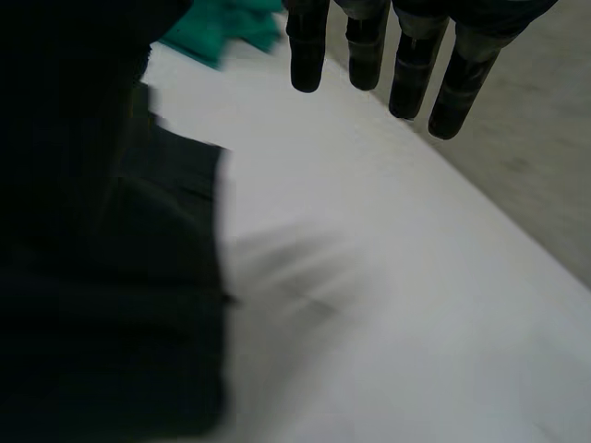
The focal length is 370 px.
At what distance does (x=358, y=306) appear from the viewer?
0.276 m

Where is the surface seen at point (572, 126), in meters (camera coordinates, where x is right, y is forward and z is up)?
(0.422, 0.541, 0.138)

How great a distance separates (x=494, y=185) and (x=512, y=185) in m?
0.028

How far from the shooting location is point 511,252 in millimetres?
506

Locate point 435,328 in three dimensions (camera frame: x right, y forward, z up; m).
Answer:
(0.120, 0.303, -0.092)

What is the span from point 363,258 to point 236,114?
206 millimetres

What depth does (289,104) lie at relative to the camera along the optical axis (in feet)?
1.580

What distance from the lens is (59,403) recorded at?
12.4cm

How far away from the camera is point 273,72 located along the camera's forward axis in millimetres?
541

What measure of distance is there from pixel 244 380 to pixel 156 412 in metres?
0.047

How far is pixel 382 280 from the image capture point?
1.030 feet

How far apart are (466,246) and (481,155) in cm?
26.6

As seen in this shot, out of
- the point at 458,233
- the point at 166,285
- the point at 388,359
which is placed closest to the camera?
the point at 166,285

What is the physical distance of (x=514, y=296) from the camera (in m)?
0.412

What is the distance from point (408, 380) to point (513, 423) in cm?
9.7

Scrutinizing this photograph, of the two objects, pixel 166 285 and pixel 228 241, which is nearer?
pixel 166 285

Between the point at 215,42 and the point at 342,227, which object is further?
the point at 215,42

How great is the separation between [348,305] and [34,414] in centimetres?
19.8

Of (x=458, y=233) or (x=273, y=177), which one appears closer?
(x=273, y=177)

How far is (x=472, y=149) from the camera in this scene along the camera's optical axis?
2.100ft

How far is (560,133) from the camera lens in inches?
21.71

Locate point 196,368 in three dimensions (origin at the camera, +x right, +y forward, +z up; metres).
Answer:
(-0.045, 0.168, -0.070)

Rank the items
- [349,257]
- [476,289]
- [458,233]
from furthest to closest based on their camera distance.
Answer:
[458,233] > [476,289] > [349,257]
